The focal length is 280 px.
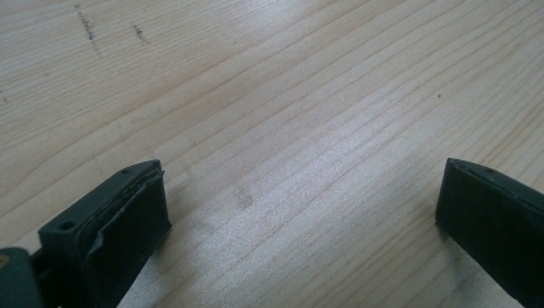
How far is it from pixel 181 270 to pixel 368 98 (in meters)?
0.100

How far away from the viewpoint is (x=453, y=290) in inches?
3.55

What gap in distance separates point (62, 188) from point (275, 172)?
82 mm

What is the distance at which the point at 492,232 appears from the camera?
0.069 meters

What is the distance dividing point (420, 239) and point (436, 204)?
1.4 centimetres

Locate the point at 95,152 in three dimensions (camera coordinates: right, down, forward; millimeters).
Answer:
(-72, -1, 112)

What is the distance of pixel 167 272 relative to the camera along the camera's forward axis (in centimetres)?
9.3

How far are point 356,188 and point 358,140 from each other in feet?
0.067

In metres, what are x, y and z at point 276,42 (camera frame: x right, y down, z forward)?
(0.002, -0.054, 0.135)

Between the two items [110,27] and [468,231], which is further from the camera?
[110,27]

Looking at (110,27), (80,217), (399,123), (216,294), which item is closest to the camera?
(80,217)

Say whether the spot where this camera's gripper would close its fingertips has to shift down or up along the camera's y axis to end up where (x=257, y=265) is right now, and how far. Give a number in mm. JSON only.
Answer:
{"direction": "down", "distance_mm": 30}

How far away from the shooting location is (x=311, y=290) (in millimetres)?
91

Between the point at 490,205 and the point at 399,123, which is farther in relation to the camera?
the point at 399,123

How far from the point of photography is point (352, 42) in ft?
0.442

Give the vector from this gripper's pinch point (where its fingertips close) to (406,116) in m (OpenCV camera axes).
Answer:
(0.047, -0.024, 0.004)

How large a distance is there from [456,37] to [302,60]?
3.08 inches

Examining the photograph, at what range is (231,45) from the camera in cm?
13.4

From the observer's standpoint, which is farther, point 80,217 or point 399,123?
point 399,123

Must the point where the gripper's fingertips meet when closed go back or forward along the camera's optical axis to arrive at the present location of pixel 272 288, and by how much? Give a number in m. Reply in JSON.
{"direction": "back", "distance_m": 0.022}

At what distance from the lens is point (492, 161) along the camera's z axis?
0.109 m

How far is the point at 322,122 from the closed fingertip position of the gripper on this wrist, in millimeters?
24

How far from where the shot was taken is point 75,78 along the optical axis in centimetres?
12.7

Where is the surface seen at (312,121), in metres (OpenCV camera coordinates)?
(0.017, -0.014, 0.117)

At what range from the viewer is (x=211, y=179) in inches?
4.20

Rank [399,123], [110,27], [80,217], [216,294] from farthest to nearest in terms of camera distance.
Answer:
[110,27]
[399,123]
[216,294]
[80,217]

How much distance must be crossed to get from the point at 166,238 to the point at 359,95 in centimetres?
9.7
